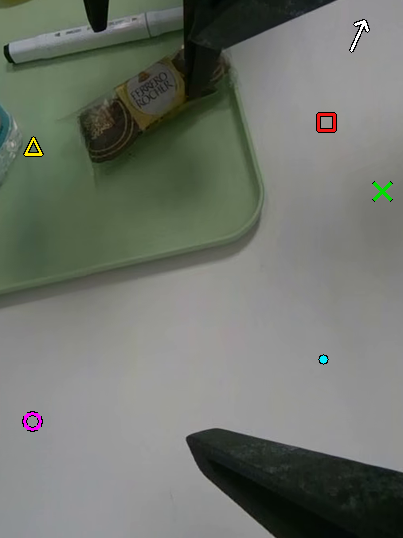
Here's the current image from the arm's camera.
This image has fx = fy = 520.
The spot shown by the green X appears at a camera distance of 33.7 centimetres.
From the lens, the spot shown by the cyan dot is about 30.8 centimetres away.
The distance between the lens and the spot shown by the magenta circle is 32.4 centimetres.
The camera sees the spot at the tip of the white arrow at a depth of 38.5 centimetres.
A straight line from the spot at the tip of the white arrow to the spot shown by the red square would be 9.5 centimetres long.
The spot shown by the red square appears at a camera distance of 36.1 centimetres.
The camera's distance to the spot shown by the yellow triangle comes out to 39.2 centimetres.
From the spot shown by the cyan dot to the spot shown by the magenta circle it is 18.5 centimetres.
